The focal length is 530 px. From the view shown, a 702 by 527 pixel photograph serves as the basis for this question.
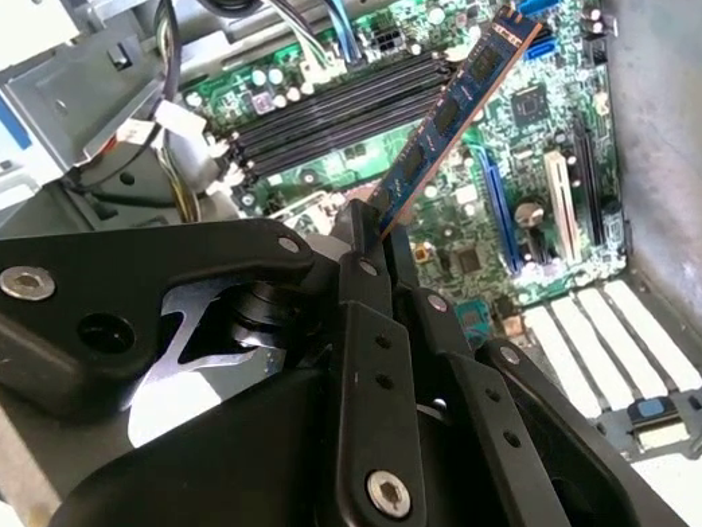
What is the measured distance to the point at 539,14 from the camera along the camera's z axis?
0.971 feet

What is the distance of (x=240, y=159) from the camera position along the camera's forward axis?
0.328 metres

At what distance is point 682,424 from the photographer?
0.973ft

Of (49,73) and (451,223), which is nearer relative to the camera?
(49,73)

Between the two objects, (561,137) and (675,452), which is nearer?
(675,452)

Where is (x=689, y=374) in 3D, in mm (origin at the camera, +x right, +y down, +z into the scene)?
(207, 68, 325)

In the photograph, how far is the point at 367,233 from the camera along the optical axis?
142 mm

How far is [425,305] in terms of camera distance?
0.405 ft

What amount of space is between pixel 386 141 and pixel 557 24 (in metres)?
0.118

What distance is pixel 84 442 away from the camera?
6.6cm

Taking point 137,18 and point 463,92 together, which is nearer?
point 463,92

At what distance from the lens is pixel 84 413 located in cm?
6.7

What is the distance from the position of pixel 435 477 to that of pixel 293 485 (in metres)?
0.022

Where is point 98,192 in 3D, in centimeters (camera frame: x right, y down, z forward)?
(-17.0, -4.8, 35.5)

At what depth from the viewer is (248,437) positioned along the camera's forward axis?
70mm

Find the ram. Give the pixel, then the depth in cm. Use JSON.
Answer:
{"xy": [457, 101], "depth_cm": 14.0}

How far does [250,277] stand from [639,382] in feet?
1.025

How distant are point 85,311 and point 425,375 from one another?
6.1 centimetres
